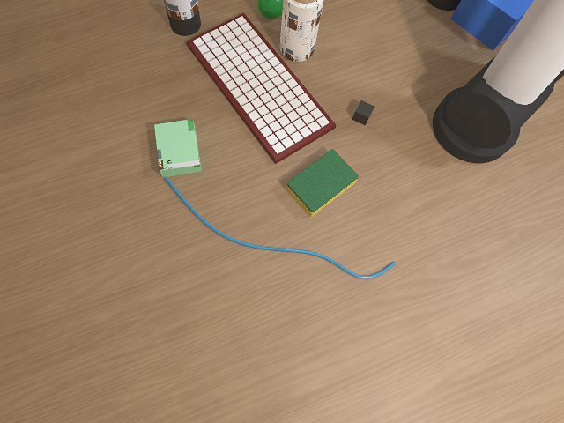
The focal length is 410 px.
### Can you tell how far the keyboard at (261, 87) is from the camera?
A: 51.7 cm
B: 107.7 cm
C: 74.7 cm
C: 74.7 cm

### Find the distance between the keyboard at (261, 87) and the box at (177, 148).
A: 19.2 cm
B: 32.3 cm
A: 19.2 cm

### Camera-to-point at (195, 147) range?
A: 98.7 cm
B: 68.6 cm
B: 68.6 cm

### Along the viewing direction, how far away is the cube at (363, 112)?
A: 30.3 cm
B: 73.1 cm
C: 113.6 cm
D: 47.0 cm
B: 73.1 cm

### What is the direct line distance between the point at (268, 77) and the cube at (363, 112)?
A: 10.4 cm
B: 18.4 cm
B: 18.4 cm

### Estimate, in the real 3D scene, the distance from the point at (42, 133) to the point at (164, 184).
A: 24.0 cm
B: 12.8 cm
A: 24.0 cm

### camera to the box at (177, 148) distance pls
A: 68.3 cm
B: 32.2 cm
A: 68.3 cm

